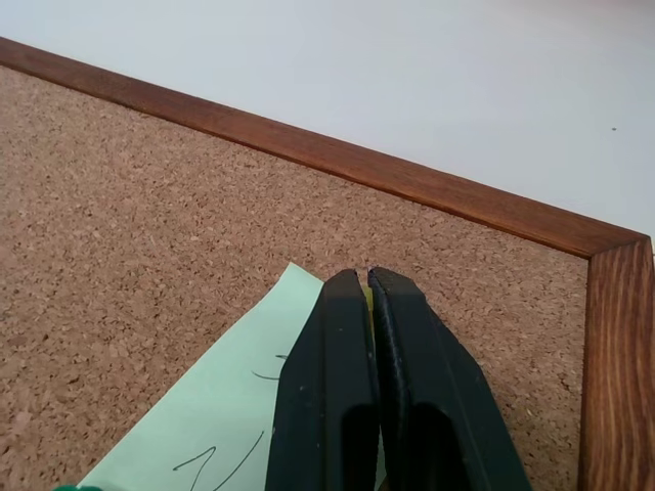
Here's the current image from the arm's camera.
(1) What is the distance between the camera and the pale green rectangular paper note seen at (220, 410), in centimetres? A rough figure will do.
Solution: 9 centimetres.
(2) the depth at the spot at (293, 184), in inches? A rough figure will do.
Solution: 6 inches.
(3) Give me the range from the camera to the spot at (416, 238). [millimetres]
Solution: 127 millimetres.
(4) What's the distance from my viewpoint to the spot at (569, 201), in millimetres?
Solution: 156 millimetres.
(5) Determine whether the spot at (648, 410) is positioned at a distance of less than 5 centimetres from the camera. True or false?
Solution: False.
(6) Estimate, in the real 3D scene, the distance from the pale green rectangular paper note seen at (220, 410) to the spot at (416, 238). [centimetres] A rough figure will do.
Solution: 8 centimetres.
